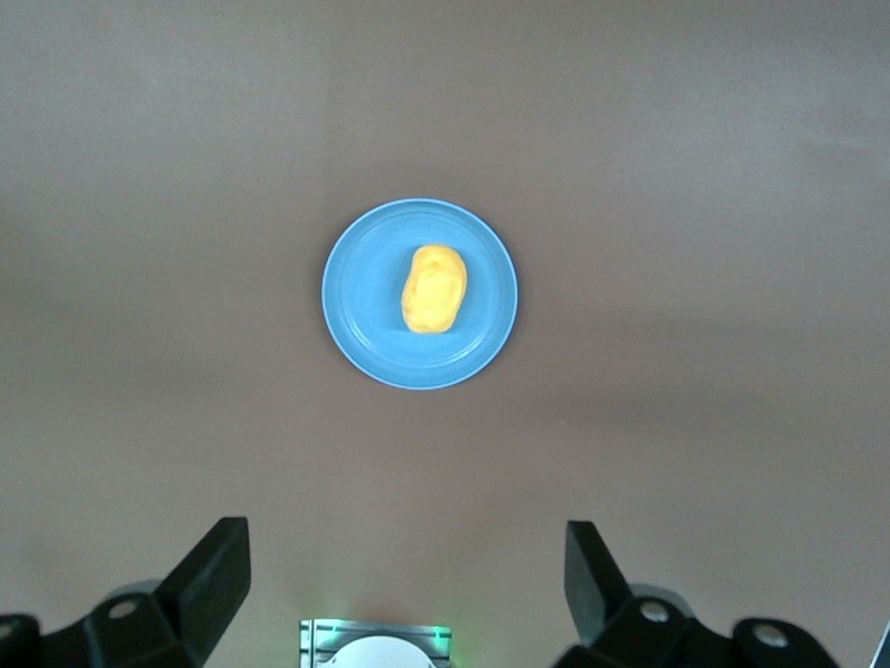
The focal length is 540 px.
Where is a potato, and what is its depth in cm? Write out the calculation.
Position in the image: (434, 291)
Edge pixels: (421, 332), (447, 247)
Size in the image = sqrt((447 - 421)^2 + (332 - 247)^2) = 89 px
Actual size ≈ 8.7 cm
Distance from the camera = focal length * actual size / size in the image = 540 * 8.7 / 89 = 52.8 cm
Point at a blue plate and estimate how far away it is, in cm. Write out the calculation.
Position in the image: (369, 263)
Edge pixels: (323, 294), (516, 294)
Size in the image = 516 - 323 = 193 px
Actual size ≈ 19.7 cm
Distance from the camera = focal length * actual size / size in the image = 540 * 19.7 / 193 = 55.1 cm
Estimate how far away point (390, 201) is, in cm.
54.0
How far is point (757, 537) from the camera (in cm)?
65.3
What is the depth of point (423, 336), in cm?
57.1
